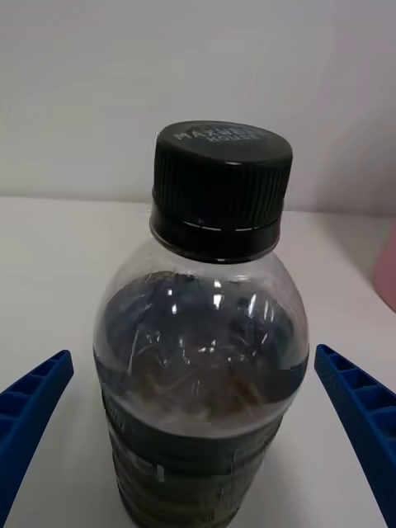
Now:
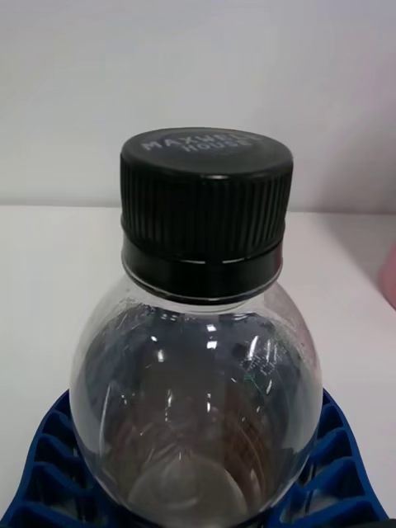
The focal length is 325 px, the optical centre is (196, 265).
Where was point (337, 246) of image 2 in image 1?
[333, 244]
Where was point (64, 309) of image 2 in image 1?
[72, 294]
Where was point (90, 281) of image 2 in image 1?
[96, 269]
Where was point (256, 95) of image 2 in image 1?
[260, 97]
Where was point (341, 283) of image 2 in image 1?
[336, 278]
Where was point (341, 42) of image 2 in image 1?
[343, 49]
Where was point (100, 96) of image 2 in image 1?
[110, 92]
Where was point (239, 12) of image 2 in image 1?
[247, 18]
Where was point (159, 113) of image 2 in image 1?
[167, 111]
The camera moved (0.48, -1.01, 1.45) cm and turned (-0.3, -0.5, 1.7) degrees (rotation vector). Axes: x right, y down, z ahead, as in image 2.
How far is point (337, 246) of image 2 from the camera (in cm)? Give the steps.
Match in image 1: (333, 244)
Lens distortion: small
With the camera's turn undone = (333, 244) rotated by (0.3, 0.5, -1.7) degrees = (336, 238)
Disparity in y = 238 - 246 = -8 px, too small to triangulate
Depth by eye ~ 38.2 cm
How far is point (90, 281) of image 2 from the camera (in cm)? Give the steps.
Match in image 1: (96, 269)
Lens distortion: small
With the camera's turn undone = (96, 269) rotated by (0.3, 0.5, -1.7) degrees = (99, 270)
Disparity in y = 270 - 281 = -11 px
Pixels from centre = 270 - 265 = 5 px
Depth = (focal length * move down - pixels from centre * move ahead) / disparity = (325 * (-1.01) - 5 * 1.45) / (-11) = (-328.25 - 7.25) / (-11) = -335.5 / (-11) = 30.5 cm
